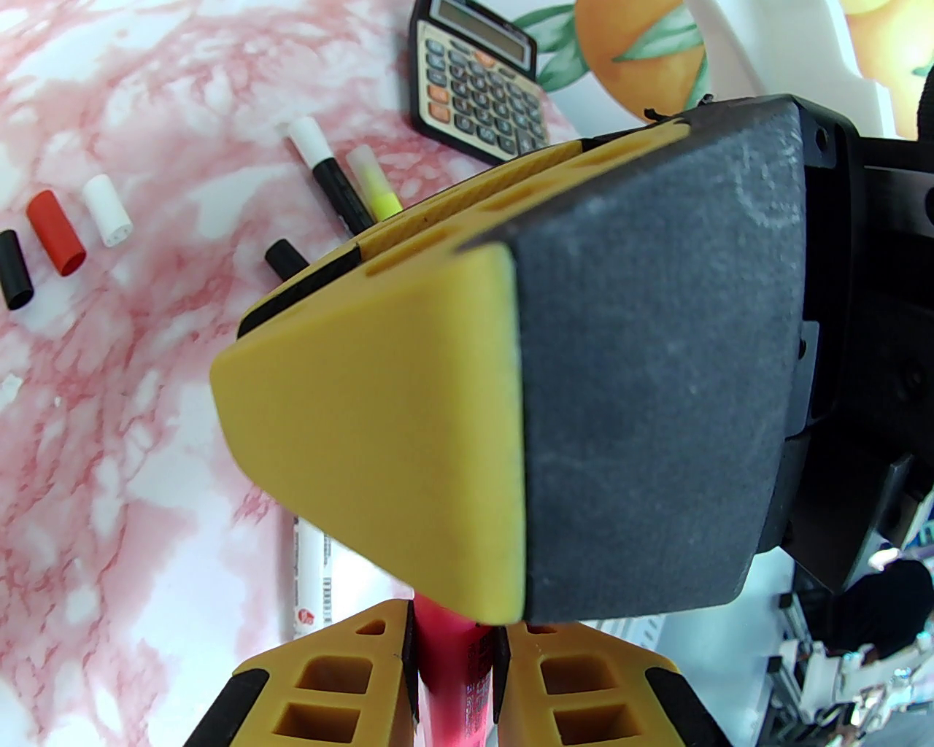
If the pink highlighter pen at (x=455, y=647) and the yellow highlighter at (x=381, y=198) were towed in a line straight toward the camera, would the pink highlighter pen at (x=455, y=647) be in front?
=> yes
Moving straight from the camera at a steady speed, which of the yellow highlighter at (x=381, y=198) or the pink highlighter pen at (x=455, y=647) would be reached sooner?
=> the pink highlighter pen
